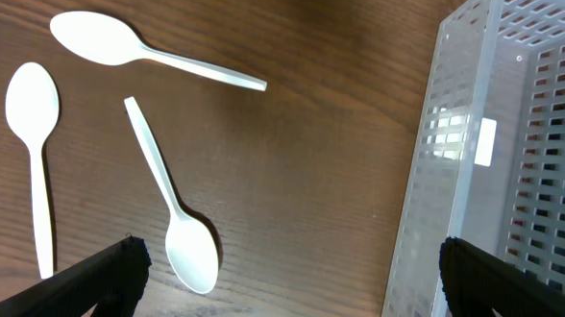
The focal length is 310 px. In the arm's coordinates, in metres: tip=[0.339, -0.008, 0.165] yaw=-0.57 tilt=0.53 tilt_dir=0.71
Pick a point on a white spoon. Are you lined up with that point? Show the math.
White spoon: at (33, 104)
Spot straight below the gripper: (254, 193)
Error right in the image ≈ -0.177 m
Error up in the image ≈ 0.072 m
Image right, in the arm's axes = (cos(yaw), sin(yaw)) = (cos(-0.57), sin(-0.57)) = (0.842, -0.540)
Image up, in the arm's axes = (-sin(yaw), cos(yaw)) = (0.540, 0.842)
Move = error right × image right + error up × image up = -0.177 × (0.842, -0.540) + 0.072 × (0.540, 0.842) = (-0.110, 0.156) m
New position = tip + move = (0.339, -0.008) + (-0.110, 0.156) = (0.229, 0.148) m
Distance to move = √((-0.110)² + 0.156²) = 0.191 m
Lined up (within 0.02 m)? 0.191 ≥ 0.02, so no
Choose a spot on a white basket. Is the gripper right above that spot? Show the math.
White basket: at (503, 193)
Spot straight below the gripper: (254, 193)
Error right in the image ≈ 0.241 m
Error up in the image ≈ -0.001 m
Image right, in the arm's axes = (cos(yaw), sin(yaw)) = (cos(-0.57), sin(-0.57)) = (0.842, -0.540)
Image up, in the arm's axes = (-sin(yaw), cos(yaw)) = (0.540, 0.842)
Move = error right × image right + error up × image up = 0.241 × (0.842, -0.540) + (-0.001) × (0.540, 0.842) = (0.202, -0.131) m
New position = tip + move = (0.339, -0.008) + (0.202, -0.131) = (0.541, -0.139) m
Distance to move = √(0.202² + (-0.131)²) = 0.241 m
Lined up (within 0.02 m)? 0.241 ≥ 0.02, so no
